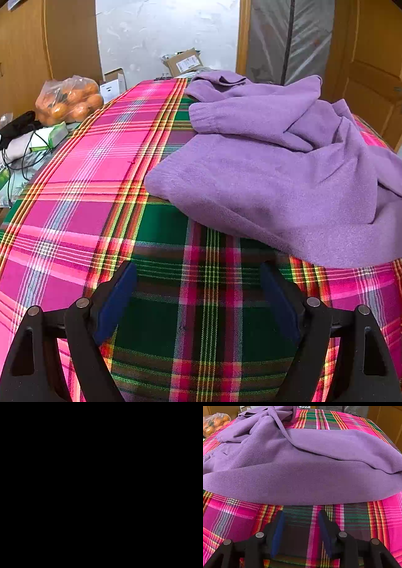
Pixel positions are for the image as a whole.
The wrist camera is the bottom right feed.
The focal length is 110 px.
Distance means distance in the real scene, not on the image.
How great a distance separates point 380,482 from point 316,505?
4.47 inches

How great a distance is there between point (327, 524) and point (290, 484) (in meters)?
0.073

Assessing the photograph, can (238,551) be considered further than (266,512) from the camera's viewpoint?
No

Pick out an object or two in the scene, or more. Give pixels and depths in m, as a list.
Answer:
- sleeve (283, 427): 0.191 m

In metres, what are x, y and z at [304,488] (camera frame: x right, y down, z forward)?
(0.002, 0.002, 0.144)

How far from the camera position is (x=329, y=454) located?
7.34 inches

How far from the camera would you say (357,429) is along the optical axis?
0.313m

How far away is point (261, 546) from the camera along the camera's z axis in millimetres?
68

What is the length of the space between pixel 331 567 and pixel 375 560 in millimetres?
58

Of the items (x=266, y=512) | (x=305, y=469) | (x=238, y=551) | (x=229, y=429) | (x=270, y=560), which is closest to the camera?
(x=238, y=551)

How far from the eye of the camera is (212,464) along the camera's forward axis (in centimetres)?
18.2

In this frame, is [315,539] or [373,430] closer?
[315,539]

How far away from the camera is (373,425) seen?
14.69 inches

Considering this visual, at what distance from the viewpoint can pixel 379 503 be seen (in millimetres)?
135

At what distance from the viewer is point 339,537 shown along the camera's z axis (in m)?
0.075

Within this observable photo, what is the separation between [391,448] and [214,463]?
363 mm

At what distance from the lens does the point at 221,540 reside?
4.08 inches

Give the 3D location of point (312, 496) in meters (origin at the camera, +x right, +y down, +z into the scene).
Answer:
(0.012, 0.012, 0.137)
